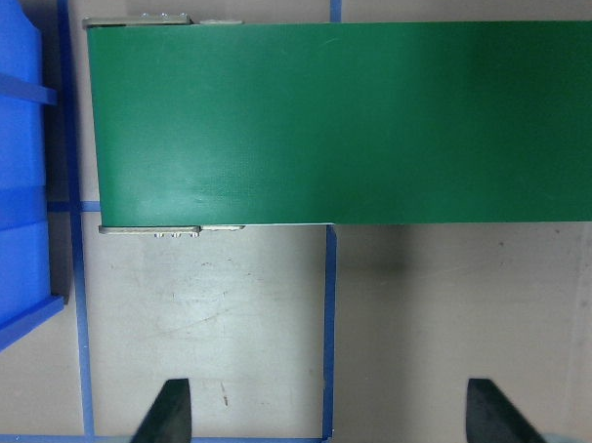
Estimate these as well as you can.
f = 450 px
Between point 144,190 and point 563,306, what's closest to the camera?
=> point 144,190
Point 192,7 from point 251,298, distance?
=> 26.9 centimeters
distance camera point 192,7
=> 39.8 centimeters
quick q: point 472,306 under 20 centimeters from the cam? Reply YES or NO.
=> NO
